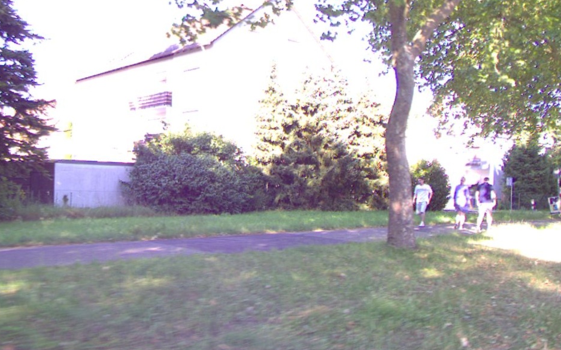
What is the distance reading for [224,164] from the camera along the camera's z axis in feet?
93.5

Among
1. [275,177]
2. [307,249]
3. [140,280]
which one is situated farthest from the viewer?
[275,177]

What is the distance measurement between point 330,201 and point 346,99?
22.8 feet

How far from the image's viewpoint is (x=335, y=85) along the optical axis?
39.2 metres

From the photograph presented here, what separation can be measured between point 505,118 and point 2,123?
27.9 m

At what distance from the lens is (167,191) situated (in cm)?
2651

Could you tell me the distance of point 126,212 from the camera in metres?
24.7

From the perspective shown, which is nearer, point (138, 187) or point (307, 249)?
point (307, 249)

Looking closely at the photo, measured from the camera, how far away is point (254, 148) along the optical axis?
113ft

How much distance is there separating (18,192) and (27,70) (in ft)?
23.7

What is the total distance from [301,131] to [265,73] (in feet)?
13.5

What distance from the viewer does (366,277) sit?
27.9ft

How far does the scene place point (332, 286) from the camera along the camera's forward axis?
7832 mm

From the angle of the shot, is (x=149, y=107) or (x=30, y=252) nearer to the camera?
(x=30, y=252)

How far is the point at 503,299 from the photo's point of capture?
800 centimetres

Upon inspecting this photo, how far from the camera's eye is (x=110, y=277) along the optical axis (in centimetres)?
714

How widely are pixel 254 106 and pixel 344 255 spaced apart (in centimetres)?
2544

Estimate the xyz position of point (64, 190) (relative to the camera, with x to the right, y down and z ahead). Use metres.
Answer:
(-10.34, 0.70, 27.42)

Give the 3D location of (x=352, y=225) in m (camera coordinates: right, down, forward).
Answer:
(2.19, 1.53, 19.41)

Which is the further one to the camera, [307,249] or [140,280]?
[307,249]

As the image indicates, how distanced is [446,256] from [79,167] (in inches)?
823

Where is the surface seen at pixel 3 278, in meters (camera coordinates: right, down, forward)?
(-3.20, 1.16, 6.44)

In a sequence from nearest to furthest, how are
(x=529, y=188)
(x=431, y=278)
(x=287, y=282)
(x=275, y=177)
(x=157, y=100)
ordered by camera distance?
(x=287, y=282) → (x=431, y=278) → (x=275, y=177) → (x=157, y=100) → (x=529, y=188)
